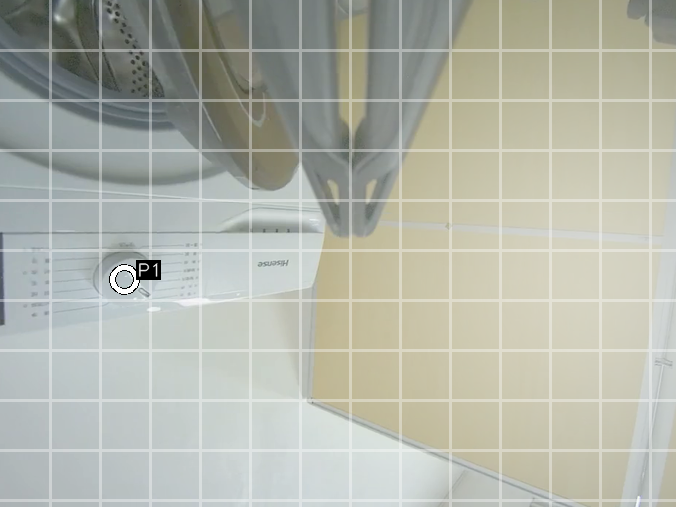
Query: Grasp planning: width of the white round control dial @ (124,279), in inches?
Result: 2.4
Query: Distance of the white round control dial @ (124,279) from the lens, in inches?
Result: 13.9
